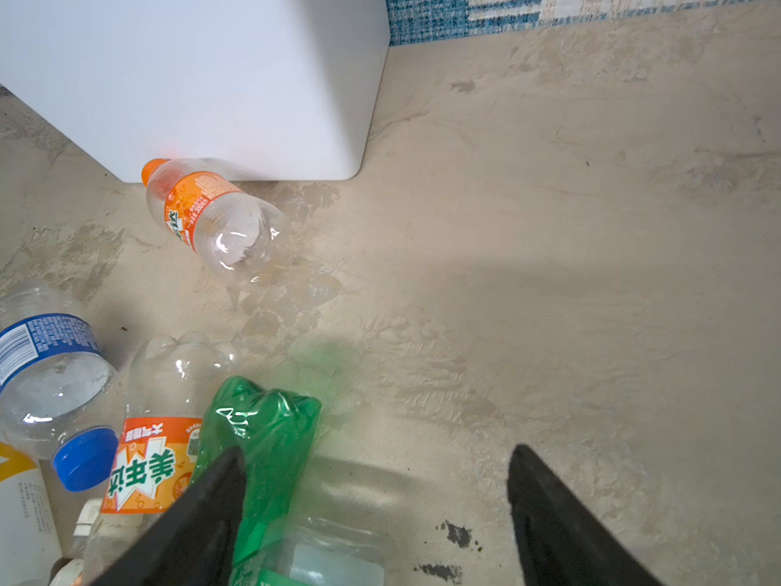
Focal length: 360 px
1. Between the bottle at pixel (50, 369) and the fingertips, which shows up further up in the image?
the bottle at pixel (50, 369)
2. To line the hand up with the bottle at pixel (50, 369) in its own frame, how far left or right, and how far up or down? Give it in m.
0.207 m left; 0.068 m down
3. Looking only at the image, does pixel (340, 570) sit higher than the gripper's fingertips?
no
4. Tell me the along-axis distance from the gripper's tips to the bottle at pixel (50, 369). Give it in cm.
11.8 cm
